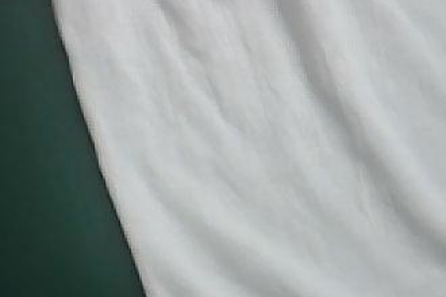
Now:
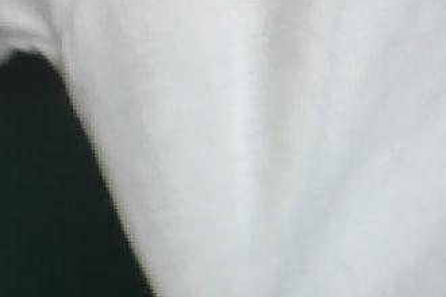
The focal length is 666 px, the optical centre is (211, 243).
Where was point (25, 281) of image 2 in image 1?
[32, 129]
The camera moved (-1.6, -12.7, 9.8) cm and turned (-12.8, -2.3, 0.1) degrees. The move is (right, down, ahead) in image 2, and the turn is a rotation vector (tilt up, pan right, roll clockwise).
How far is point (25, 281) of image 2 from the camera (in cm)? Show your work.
Match in image 1: (32, 129)
Lens distortion: small
With the camera's turn undone = (32, 129) rotated by (12.8, 2.3, -0.1) degrees = (49, -31)
Disparity in y = -31 − 281 = -312 px
Pixels from centre = -31 − 243 = -274 px
Depth = (focal length × move down − pixels from centre × move ahead) ÷ disparity = (666 × (-12.7) − (-274) × 9.8) ÷ (-312) = (-8458.2 − (-2685.2)) ÷ (-312) = -5773 ÷ (-312) = 18.5 cm
